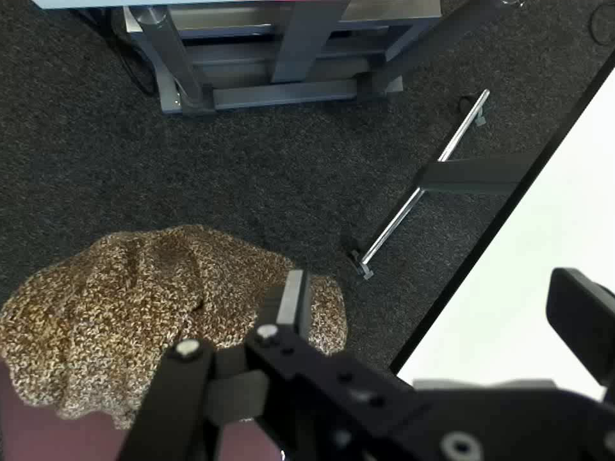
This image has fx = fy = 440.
<question>what depth is pixel [262, 198] at
Roughly is fine.</question>
<answer>1195 mm</answer>
<question>Which is nearest the camera out of pixel [161, 394] and pixel [508, 315]?</question>
<answer>pixel [161, 394]</answer>
<question>how about pixel [6, 252], is it farther than 700 mm from the camera</question>
<answer>yes</answer>
<question>From the camera's point of view, which is nearer: pixel [385, 194] or pixel [205, 332]?</question>
<answer>pixel [205, 332]</answer>
<question>Need depth of pixel [246, 198] from the camera. Roughly is fine.</question>
<answer>1188 mm</answer>
